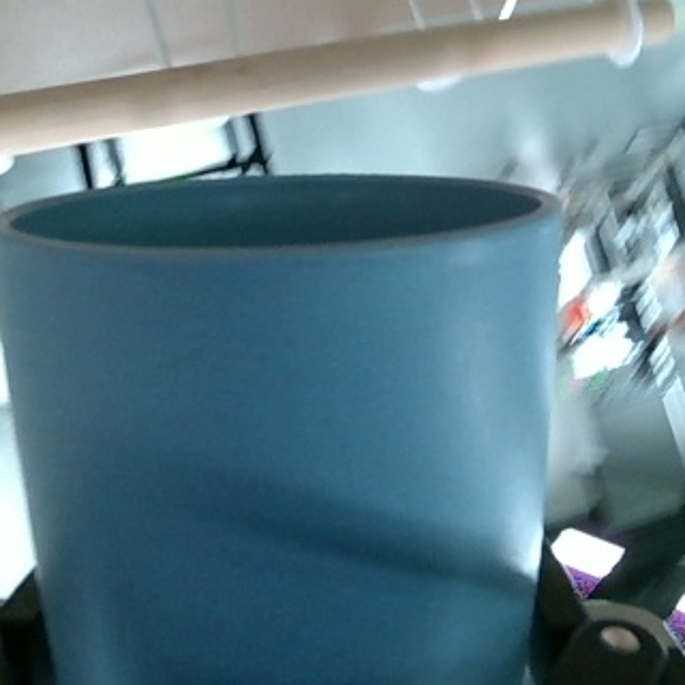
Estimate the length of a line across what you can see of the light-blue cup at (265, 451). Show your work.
Physical size ~ 6.5 cm
Opposite edges: (18, 451), (546, 451)
Size in pixels = 546 - 18 = 528 px
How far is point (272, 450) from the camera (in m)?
0.084
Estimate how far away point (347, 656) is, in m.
0.091
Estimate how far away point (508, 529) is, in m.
0.101
